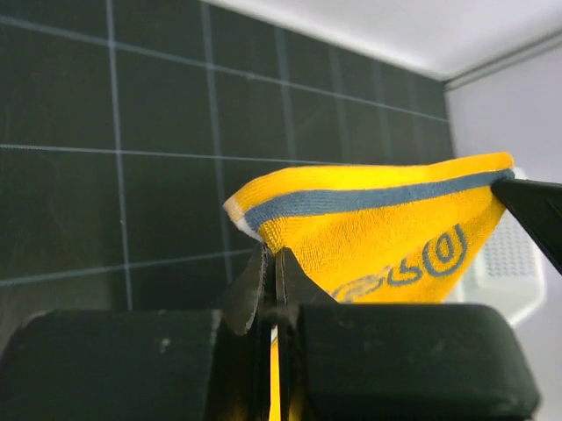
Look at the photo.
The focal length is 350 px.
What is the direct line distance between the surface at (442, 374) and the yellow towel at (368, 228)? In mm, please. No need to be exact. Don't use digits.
One hundred fifty-eight millimetres
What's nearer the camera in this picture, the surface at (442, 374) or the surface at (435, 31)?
The surface at (442, 374)
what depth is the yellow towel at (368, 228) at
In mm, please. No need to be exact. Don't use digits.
One hundred eighty-five millimetres
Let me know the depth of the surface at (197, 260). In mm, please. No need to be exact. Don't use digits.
Three hundred sixty-one millimetres
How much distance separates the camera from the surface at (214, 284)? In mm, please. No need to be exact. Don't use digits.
Three hundred sixty-nine millimetres
